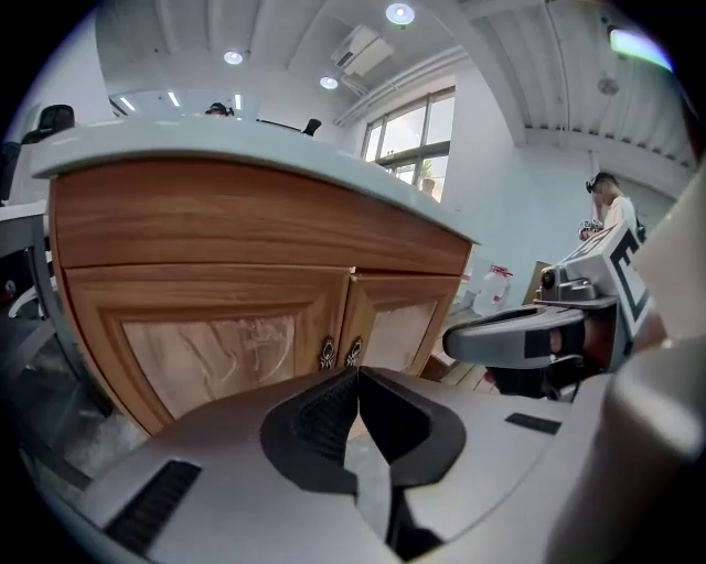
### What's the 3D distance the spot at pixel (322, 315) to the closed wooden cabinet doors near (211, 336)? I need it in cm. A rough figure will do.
11 centimetres

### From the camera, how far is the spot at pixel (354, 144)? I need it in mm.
4614 millimetres

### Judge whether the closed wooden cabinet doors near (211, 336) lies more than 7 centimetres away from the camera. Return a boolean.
true

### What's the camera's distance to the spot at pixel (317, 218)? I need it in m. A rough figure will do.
0.13 metres

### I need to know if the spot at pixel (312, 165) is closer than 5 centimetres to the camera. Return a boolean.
false

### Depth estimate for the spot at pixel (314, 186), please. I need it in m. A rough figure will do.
0.12 metres

